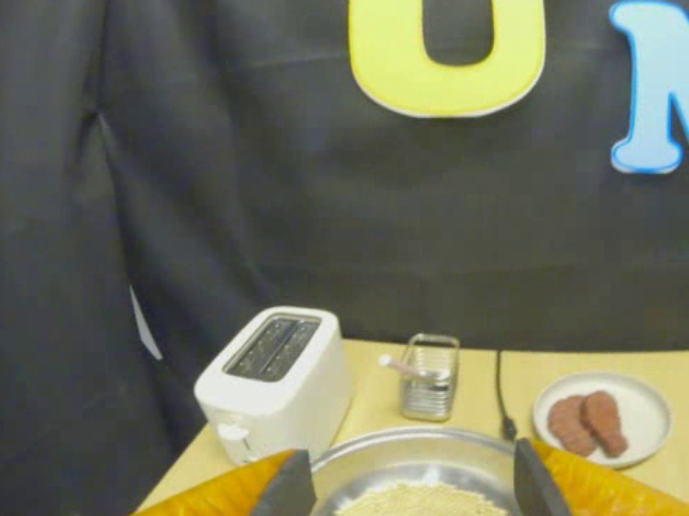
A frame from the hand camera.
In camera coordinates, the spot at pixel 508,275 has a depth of 64.4 cm.
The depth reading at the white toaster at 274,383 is 49.6 cm.
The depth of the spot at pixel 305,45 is 56.5 cm.
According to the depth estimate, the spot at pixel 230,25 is 57.8 cm from the camera.
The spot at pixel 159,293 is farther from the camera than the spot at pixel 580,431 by 38.9 cm.
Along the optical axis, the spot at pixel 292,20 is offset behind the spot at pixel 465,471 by 15.7 cm.
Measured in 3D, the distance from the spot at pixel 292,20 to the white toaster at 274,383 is 54.5 cm.
